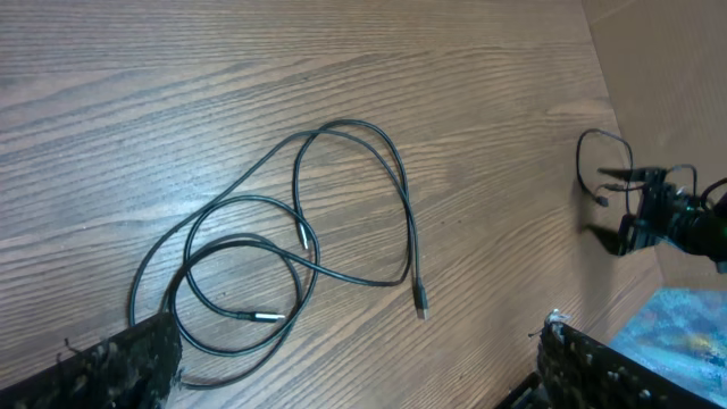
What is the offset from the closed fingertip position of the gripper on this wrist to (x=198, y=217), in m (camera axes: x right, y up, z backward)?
(-0.149, 0.022, -0.236)

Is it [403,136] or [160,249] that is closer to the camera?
[160,249]

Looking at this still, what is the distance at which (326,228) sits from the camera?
39.7 centimetres

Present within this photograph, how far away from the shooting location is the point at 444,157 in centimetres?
50.4

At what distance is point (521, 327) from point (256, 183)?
429 mm

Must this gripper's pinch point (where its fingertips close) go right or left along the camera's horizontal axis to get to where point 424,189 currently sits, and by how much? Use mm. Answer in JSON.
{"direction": "right", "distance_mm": 78}

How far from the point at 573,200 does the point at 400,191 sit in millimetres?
387

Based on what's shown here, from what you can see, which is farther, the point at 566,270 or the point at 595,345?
the point at 566,270

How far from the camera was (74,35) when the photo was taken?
0.302m

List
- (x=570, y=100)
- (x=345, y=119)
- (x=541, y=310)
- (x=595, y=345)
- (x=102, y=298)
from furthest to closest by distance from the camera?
1. (x=570, y=100)
2. (x=541, y=310)
3. (x=345, y=119)
4. (x=102, y=298)
5. (x=595, y=345)

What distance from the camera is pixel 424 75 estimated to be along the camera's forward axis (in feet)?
1.660

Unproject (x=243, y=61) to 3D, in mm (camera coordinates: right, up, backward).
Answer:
(-123, 146, -374)

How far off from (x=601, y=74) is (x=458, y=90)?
18.15 inches

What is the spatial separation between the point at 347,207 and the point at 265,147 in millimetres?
109

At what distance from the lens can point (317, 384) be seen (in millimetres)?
368

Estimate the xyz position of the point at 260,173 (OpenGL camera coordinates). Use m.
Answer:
(-0.104, 0.032, -0.368)

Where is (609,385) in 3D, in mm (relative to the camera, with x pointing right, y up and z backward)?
(47, -34, -69)

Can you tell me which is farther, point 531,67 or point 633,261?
point 633,261

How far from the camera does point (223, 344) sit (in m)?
0.328

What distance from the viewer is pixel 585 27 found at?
2.552 ft

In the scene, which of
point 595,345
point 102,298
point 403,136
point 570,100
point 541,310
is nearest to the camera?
point 595,345

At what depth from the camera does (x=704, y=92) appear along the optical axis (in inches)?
26.34

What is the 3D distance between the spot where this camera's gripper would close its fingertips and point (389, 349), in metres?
0.348

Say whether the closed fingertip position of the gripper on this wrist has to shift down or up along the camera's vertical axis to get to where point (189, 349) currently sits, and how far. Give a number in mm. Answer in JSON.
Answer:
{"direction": "down", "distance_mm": 90}

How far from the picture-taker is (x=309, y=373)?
14.37 inches

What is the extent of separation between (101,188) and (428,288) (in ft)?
1.163

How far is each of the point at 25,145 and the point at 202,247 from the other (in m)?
0.148
